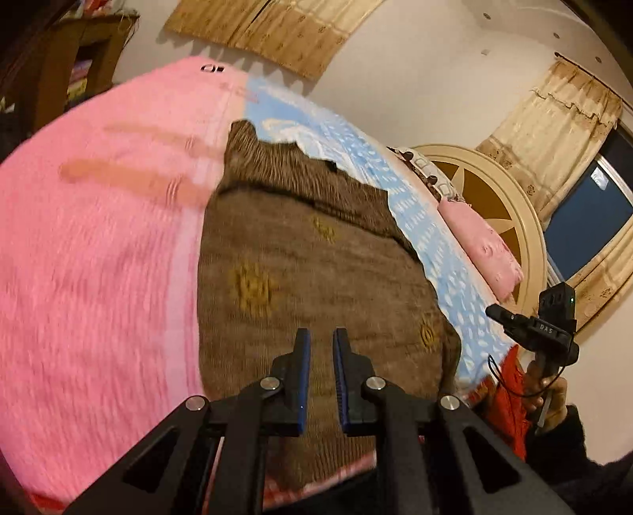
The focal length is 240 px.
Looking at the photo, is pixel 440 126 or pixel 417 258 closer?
pixel 417 258

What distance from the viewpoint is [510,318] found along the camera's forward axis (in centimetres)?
24.9

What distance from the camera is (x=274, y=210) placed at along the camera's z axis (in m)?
0.292

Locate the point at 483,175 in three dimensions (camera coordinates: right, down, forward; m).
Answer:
(1.206, -0.616, 1.402)

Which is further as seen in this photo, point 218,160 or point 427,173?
point 427,173

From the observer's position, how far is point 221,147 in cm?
32.3

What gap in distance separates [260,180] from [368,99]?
2.378 meters

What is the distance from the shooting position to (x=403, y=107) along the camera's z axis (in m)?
2.155

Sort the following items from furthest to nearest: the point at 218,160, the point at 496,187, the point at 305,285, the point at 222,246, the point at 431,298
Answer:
the point at 496,187
the point at 431,298
the point at 218,160
the point at 305,285
the point at 222,246

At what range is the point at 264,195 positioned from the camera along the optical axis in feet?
0.985

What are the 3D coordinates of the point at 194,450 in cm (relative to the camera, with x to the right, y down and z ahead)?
(-3.3, 5.0, 4.3)

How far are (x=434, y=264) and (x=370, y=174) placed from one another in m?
0.340

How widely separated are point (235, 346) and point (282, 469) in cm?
9.7

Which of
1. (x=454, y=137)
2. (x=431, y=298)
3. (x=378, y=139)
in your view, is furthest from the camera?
(x=378, y=139)

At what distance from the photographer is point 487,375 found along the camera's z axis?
36.3 centimetres

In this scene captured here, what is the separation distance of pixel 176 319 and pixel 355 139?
1.101 metres

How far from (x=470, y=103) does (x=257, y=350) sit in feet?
8.212

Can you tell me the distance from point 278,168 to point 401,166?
45.94 inches

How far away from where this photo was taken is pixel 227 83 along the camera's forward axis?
0.635 m

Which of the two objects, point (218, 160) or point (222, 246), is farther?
point (218, 160)

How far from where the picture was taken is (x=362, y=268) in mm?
326

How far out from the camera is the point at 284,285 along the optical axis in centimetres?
22.7

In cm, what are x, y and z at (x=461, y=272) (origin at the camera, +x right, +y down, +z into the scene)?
(44.4, 4.1, 65.0)
